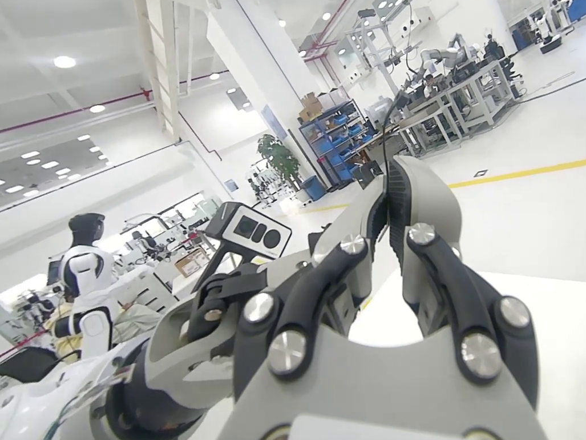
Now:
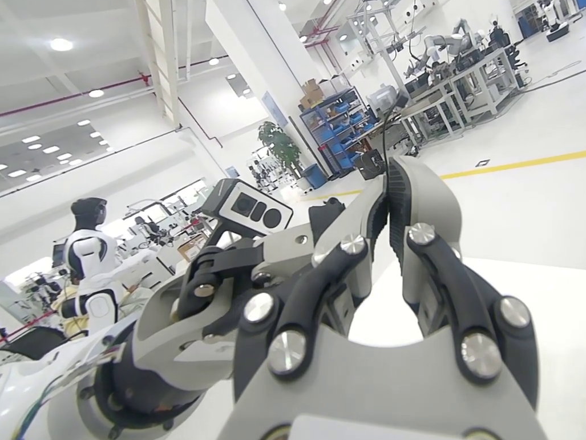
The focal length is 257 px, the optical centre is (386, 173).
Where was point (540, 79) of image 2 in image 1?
[535, 90]
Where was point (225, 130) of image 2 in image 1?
[224, 143]
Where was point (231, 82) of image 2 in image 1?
[232, 96]
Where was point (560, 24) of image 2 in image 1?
[552, 37]
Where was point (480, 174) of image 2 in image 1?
[479, 184]
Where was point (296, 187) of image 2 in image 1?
[296, 199]
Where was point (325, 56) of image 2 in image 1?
[324, 69]
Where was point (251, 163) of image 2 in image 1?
[250, 175]
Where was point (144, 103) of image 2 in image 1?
[144, 117]
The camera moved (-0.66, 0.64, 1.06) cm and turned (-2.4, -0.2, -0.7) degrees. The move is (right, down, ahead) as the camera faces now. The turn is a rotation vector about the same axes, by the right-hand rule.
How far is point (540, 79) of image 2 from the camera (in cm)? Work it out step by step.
Match in image 1: (535, 90)
Lens distortion: small
With the camera's turn undone = (535, 90) rotated by (2.4, 0.2, 0.7) degrees = (539, 80)
Disparity in x = 539 − 540 = -1 px, too small to triangulate
Depth by eye ≈ 398.2 cm
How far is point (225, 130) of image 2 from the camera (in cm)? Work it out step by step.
Match in image 1: (224, 143)
Lens distortion: small
With the camera's turn undone = (224, 143) rotated by (2.4, 0.2, 0.7) degrees = (225, 130)
Disparity in x = 225 − 225 = 0 px, too small to triangulate
Depth by eye ≈ 628.0 cm
